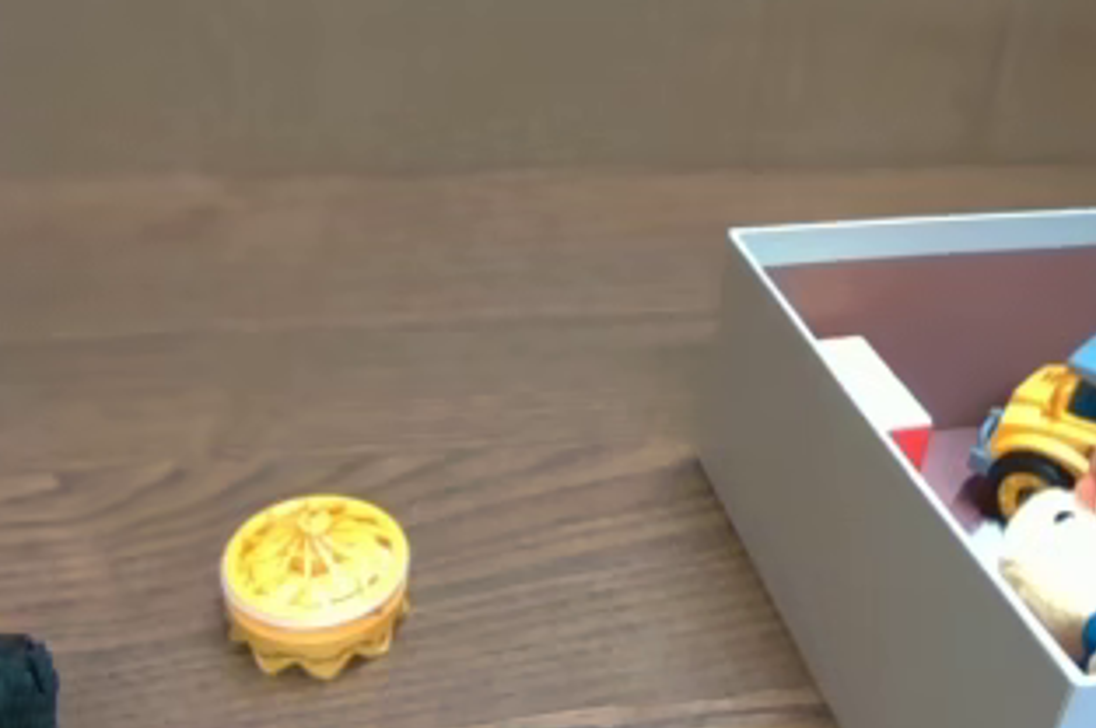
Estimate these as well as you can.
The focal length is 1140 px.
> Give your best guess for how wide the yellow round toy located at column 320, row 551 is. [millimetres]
The yellow round toy located at column 320, row 551: about 49 mm.
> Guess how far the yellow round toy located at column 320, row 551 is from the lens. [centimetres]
Depth: 32.1 cm.
